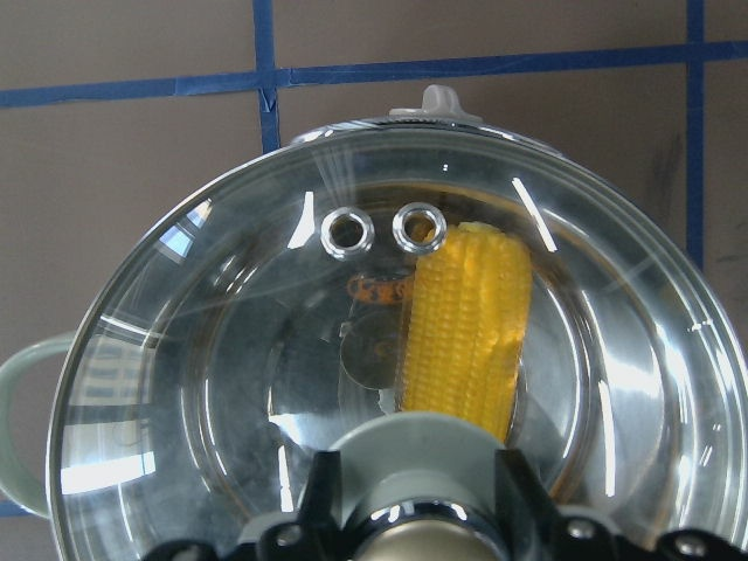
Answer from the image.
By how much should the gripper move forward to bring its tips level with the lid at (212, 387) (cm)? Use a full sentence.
Only counting the approach direction, the lid at (212, 387) is forward of the fingertip plane by 9.0cm.
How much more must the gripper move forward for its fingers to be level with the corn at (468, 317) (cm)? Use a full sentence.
In the pointing direction, the distance still to close between the jaws and the corn at (468, 317) is 6.4cm.
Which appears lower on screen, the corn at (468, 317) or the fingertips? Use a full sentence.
The fingertips are lower in the shot.
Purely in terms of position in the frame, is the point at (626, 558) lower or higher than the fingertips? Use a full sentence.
The point at (626, 558) is lower in the frame.
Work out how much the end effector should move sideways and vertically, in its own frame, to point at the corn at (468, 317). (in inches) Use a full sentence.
In the gripper frame, pointing the fingers straight at the corn at (468, 317) calls for a shift of 1.0in right and 1.5in up.
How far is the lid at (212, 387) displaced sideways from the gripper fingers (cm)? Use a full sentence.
With respect to the gripper tips, the lateral displacement of the lid at (212, 387) is 8.8cm left.
